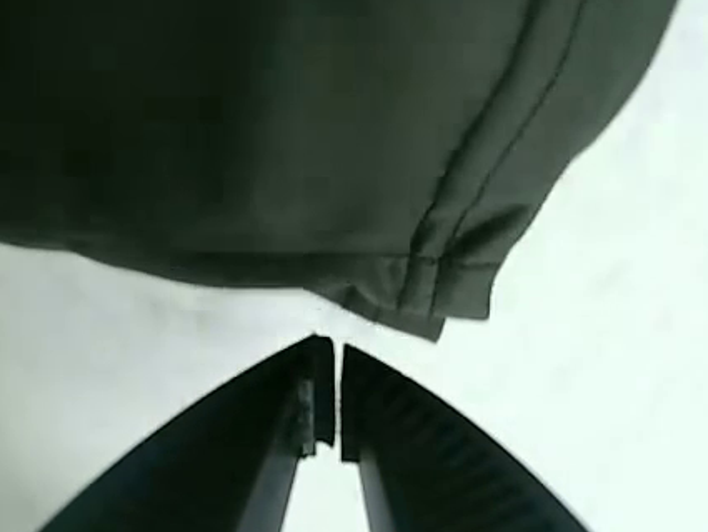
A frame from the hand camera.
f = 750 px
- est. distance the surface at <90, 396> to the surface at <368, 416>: 9.2 cm
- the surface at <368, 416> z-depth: 11.4 cm
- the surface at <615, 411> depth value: 16.5 cm
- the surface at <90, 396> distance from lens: 18.0 cm
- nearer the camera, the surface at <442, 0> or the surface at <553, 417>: The surface at <442, 0>
